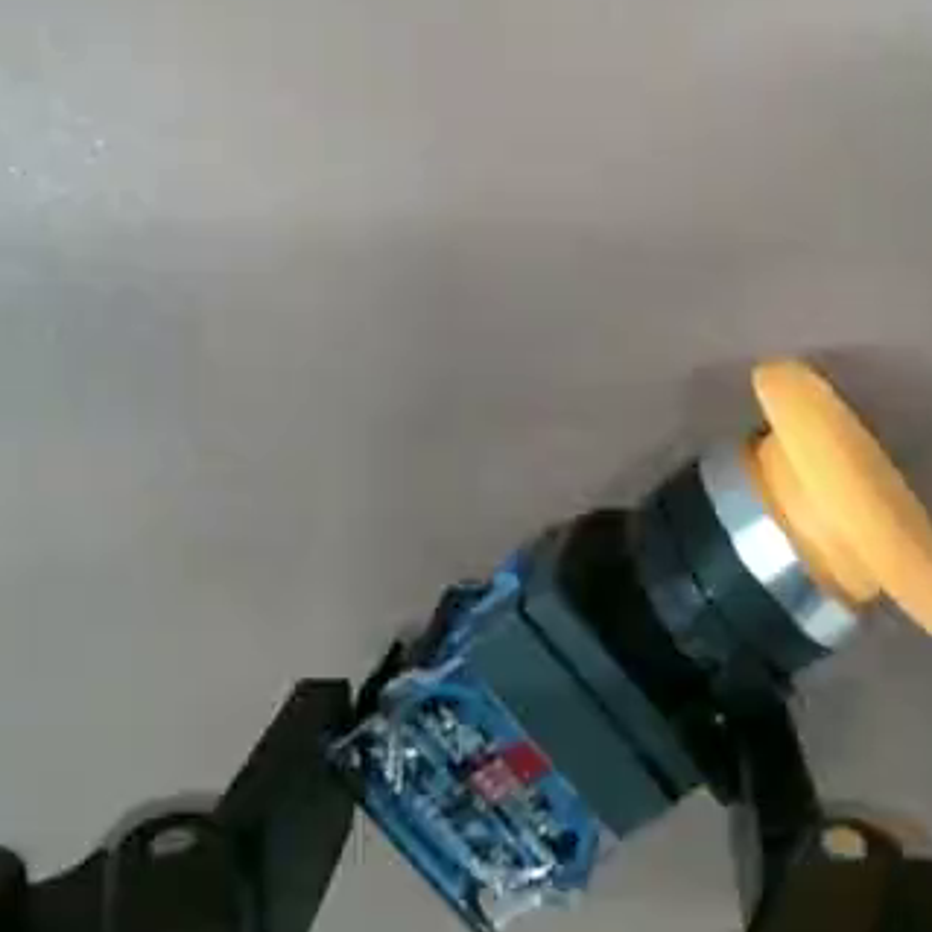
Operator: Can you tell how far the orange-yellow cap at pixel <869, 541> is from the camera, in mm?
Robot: It's 127 millimetres away.
